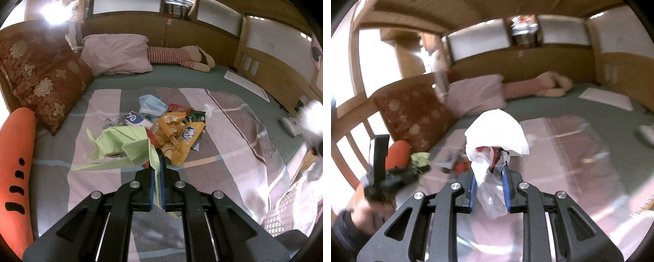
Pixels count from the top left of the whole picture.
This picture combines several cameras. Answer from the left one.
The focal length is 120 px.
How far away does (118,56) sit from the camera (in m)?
0.649

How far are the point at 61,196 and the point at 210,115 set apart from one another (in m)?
0.508

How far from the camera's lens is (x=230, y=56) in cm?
125.9

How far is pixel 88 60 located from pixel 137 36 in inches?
17.33

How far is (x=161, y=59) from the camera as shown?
0.868 meters

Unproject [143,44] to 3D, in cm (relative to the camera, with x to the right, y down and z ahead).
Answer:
(-9.7, -64.7, 76.9)

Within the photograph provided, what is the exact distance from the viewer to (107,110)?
0.409 metres

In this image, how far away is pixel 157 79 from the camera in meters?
0.650

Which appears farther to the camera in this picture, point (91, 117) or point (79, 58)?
point (79, 58)

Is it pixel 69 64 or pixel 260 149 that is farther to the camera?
pixel 69 64

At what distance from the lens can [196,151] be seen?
32.1 cm

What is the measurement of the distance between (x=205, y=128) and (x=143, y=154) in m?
0.326

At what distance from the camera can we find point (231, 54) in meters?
1.239

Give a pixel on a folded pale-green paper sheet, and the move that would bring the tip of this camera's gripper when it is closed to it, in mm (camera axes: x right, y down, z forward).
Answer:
(123, 140), offset (-31, -24, -15)

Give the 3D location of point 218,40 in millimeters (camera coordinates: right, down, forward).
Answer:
(769, -1115, 1095)

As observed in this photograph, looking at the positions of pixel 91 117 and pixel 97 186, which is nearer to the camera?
pixel 97 186

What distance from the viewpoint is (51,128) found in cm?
29.2

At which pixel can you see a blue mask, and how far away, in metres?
(151, 103), 0.341 metres

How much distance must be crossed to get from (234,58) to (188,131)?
70.02 inches
